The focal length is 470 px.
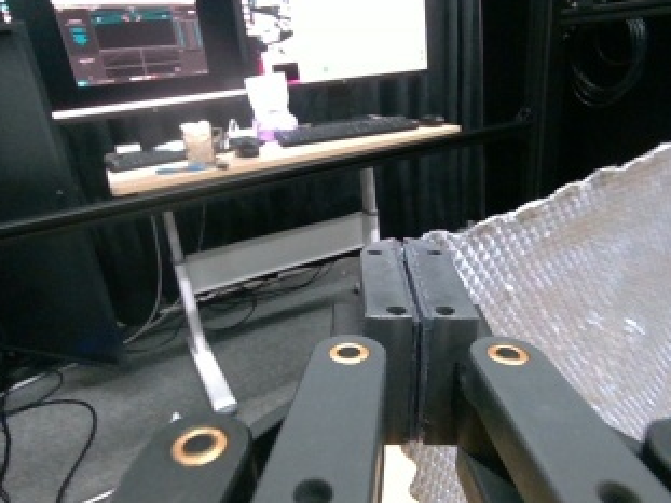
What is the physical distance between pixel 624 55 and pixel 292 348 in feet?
4.485

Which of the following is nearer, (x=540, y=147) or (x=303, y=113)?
(x=540, y=147)

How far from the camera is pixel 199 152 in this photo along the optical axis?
1.165 meters

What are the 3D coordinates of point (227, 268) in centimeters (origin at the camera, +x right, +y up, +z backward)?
(-37.5, -6.0, -165.6)

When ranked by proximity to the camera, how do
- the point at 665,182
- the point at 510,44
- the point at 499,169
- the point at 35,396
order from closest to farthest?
the point at 665,182
the point at 510,44
the point at 499,169
the point at 35,396

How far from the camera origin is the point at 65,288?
4.669 ft

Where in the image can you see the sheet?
[652,307]

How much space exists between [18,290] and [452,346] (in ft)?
5.854

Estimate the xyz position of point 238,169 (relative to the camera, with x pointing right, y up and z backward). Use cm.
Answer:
(-23.2, 19.7, -113.8)

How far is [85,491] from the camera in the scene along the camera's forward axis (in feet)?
3.973

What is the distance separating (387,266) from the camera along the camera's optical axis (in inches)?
4.23

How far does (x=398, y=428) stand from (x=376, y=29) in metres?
1.646

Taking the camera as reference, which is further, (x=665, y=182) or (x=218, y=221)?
(x=218, y=221)

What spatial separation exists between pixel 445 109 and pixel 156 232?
4.806 feet

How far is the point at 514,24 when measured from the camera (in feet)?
4.335

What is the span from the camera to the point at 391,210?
2.348 metres

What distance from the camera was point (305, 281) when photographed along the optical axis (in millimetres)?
2157

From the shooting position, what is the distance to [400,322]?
0.269 ft
